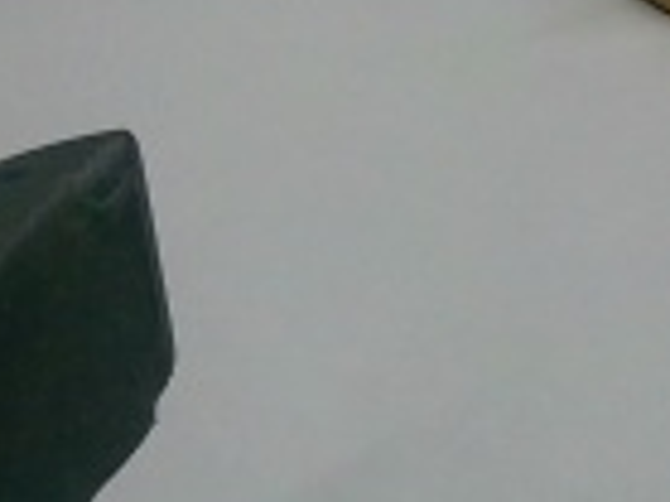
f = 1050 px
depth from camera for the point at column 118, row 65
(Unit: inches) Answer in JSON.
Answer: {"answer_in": 13.5}
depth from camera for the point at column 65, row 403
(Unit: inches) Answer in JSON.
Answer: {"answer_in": 2.9}
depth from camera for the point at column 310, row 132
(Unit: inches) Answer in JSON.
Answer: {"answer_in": 11.9}
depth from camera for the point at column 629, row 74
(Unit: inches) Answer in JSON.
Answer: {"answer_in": 13.1}
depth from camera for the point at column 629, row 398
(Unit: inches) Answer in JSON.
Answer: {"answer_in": 8.1}
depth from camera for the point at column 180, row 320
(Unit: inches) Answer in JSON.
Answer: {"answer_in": 9.3}
